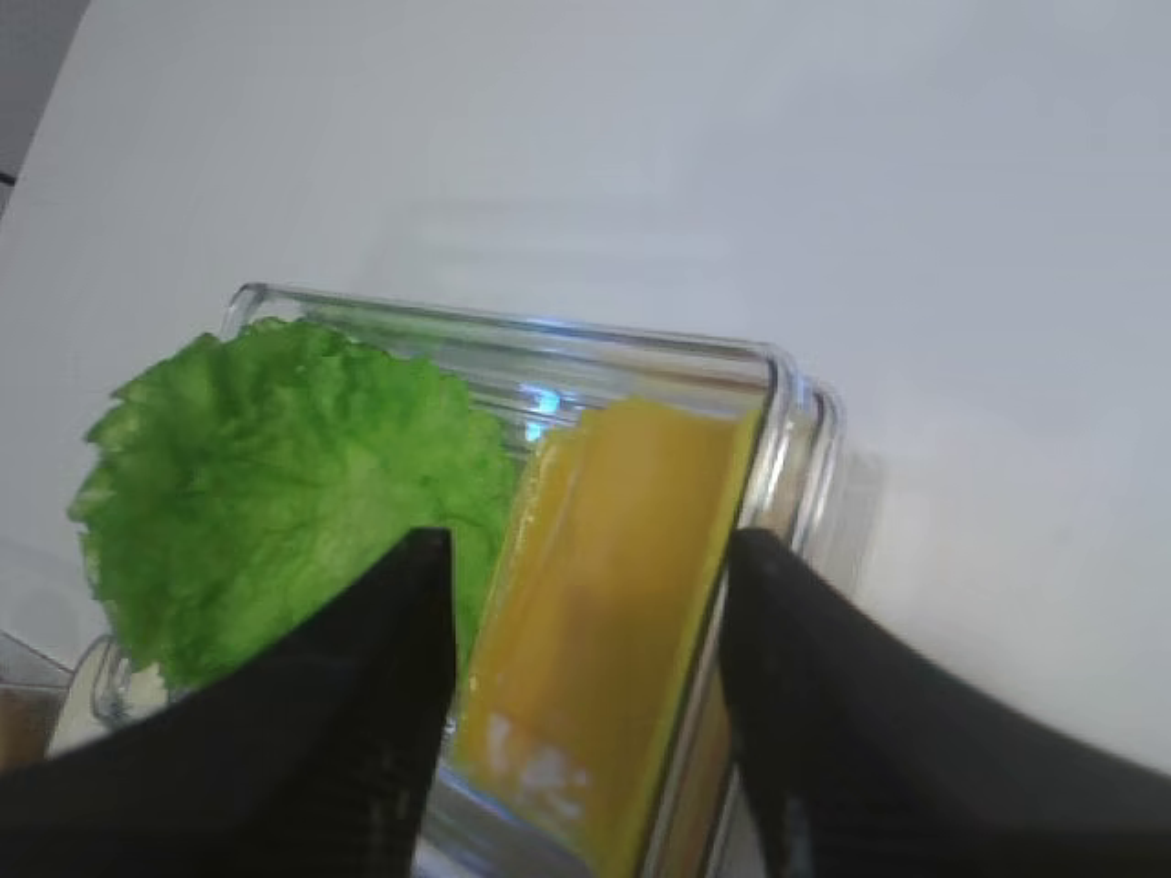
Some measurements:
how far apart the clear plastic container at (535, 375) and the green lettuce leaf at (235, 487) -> 100 mm.
